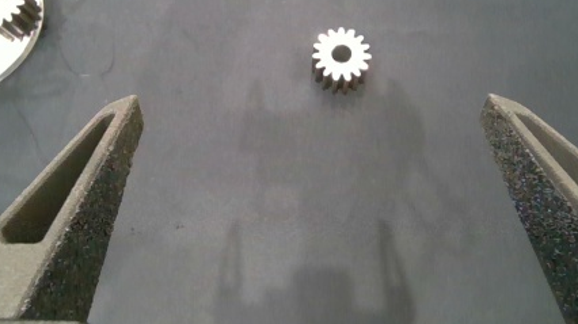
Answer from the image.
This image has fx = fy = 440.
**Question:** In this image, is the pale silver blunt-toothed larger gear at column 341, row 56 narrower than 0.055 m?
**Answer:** yes

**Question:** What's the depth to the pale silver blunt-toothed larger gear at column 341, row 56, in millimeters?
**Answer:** 326 mm

